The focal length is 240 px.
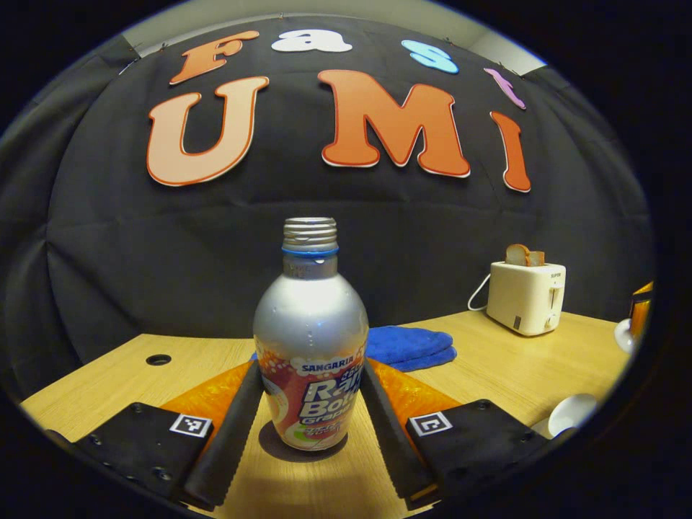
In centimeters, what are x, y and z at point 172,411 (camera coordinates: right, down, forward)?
(-6.8, 7.4, 5.5)

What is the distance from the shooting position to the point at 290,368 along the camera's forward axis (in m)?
0.093

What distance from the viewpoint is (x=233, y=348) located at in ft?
1.174

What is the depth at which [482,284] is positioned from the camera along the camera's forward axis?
54.0 cm

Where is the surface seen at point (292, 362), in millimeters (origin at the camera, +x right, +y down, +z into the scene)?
(-22, 53, 92)

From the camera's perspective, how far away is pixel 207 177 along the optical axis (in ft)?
1.130

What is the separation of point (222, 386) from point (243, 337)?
0.378 meters

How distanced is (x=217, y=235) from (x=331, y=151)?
28.0cm

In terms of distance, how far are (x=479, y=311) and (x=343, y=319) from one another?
0.628m

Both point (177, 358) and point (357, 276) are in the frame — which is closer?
point (177, 358)

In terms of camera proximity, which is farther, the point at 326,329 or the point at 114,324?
the point at 114,324

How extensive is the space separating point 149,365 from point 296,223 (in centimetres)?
38.3

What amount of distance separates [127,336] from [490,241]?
93.0cm

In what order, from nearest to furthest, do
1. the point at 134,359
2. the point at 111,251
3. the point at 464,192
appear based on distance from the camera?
the point at 134,359
the point at 111,251
the point at 464,192

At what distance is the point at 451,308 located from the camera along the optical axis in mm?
553

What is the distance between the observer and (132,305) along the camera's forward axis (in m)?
0.329

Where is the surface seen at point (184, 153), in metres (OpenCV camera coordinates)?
(-0.299, -0.240, 0.318)

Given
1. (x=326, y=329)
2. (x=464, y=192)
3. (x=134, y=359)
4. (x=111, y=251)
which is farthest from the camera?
(x=464, y=192)

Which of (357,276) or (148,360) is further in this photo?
(357,276)

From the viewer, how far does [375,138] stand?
40.8 cm

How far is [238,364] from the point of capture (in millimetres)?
301

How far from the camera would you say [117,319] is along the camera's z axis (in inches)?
12.29

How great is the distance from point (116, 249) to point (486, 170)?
898 mm
